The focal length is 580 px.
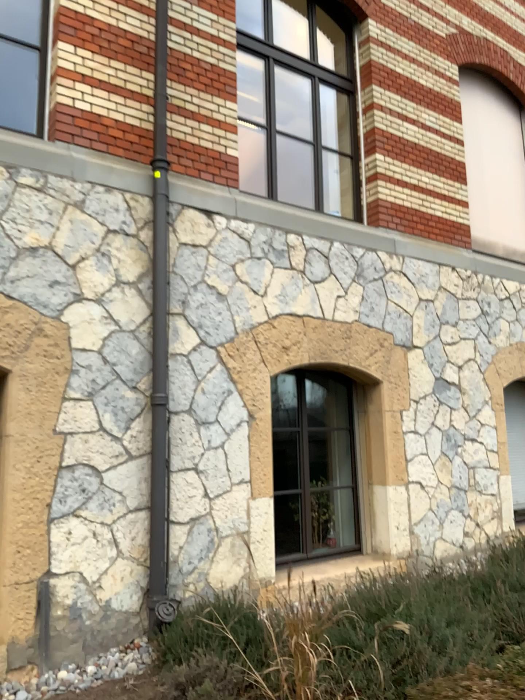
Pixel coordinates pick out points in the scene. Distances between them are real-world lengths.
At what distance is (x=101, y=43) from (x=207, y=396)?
110 inches

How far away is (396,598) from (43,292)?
2872 mm

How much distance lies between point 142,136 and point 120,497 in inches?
107

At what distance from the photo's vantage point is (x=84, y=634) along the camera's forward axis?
364 centimetres

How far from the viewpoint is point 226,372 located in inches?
180

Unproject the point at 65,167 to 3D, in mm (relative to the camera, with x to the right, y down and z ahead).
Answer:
(-1352, -1213, 4035)

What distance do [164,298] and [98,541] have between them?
5.71 ft

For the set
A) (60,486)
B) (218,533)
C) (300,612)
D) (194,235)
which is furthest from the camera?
(194,235)

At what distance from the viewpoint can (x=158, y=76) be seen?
4551 millimetres

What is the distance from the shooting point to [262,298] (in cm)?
488

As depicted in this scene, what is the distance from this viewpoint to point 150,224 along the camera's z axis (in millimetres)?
4359

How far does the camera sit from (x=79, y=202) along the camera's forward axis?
406cm

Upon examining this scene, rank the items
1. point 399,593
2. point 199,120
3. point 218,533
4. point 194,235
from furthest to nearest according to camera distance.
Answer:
point 199,120 → point 194,235 → point 218,533 → point 399,593

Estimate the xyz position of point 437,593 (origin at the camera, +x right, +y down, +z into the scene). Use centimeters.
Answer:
(104, 148, 344)

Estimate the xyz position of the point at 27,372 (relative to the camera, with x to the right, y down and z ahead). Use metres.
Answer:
(-1.48, 0.19, 3.69)

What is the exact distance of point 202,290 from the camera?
455 centimetres

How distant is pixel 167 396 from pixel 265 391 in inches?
34.7

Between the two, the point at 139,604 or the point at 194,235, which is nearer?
the point at 139,604

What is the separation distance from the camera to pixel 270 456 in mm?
4875

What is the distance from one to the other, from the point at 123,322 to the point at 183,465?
1113mm

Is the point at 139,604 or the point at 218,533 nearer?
the point at 139,604

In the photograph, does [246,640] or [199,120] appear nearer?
[246,640]

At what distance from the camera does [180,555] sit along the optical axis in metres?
4.11
